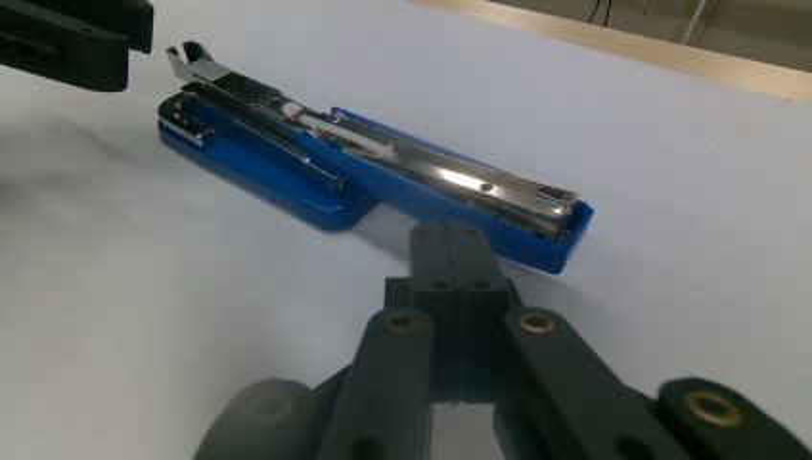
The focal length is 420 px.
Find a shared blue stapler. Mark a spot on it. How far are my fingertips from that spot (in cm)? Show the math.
Where the fingertips would meet: pixel (438, 261), depth: about 11.2 cm
Shared blue stapler: pixel (328, 163), depth: about 16.7 cm
Ahead = object depth - fingertip depth = 16.7 - 11.2 = 5.5 cm
Right of the fingertips: about -4.0 cm
Down from the fingertips: about -3.5 cm
Distance = sqrt(ahead^2 + right^2 + down^2) = sqrt(5.5^2 + (-4.0)^2 + (-3.5)^2) = 7.6 cm
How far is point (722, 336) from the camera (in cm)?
13.7
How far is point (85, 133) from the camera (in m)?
0.23
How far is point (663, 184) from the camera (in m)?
0.19
